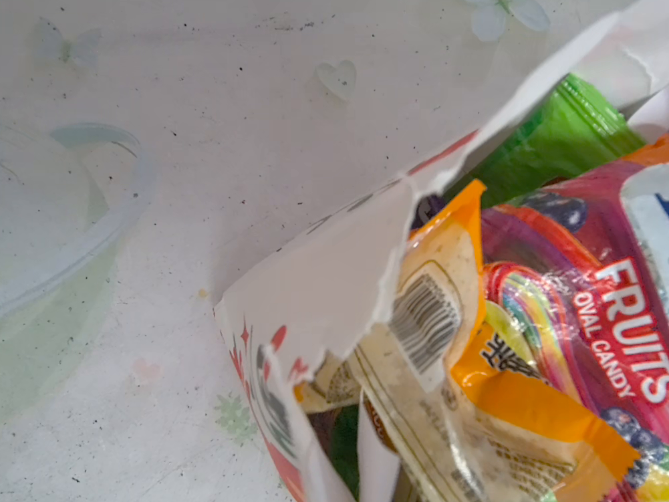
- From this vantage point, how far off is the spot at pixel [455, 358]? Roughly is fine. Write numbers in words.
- ten centimetres
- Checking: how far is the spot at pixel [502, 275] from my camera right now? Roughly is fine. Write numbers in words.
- fourteen centimetres
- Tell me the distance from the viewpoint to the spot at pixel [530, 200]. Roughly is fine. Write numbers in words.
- fifteen centimetres
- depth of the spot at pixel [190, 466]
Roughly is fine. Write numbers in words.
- twenty-nine centimetres
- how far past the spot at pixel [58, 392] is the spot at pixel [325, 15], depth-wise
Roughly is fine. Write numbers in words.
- ten centimetres
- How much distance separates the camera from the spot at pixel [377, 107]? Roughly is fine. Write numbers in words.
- thirty-eight centimetres
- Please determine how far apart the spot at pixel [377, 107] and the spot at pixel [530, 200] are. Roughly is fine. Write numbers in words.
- twenty-six centimetres
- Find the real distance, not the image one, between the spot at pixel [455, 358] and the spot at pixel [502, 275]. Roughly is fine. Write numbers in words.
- five centimetres
